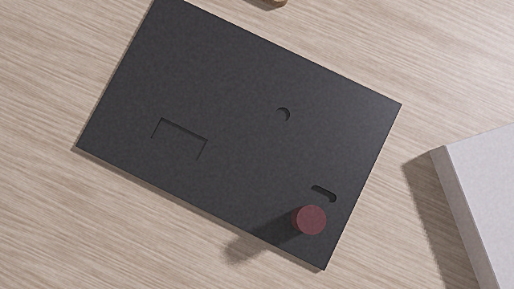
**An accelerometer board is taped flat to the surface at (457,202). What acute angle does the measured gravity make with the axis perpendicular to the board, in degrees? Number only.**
90

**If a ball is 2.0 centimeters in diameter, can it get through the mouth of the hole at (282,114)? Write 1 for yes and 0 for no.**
0

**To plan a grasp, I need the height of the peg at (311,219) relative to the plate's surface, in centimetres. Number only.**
5.5

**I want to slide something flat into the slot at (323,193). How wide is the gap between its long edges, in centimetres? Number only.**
0.7

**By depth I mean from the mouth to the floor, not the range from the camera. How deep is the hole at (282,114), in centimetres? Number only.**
0.4

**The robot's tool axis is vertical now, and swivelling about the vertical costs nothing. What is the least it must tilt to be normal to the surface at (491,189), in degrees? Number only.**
0

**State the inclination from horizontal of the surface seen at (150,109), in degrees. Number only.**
0

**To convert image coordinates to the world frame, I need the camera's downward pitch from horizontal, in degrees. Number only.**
83

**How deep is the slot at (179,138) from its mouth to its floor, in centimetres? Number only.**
0.3

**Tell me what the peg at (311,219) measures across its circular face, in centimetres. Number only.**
1.7

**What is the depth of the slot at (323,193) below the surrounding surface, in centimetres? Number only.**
0.6

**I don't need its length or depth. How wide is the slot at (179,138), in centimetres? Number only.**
1.7

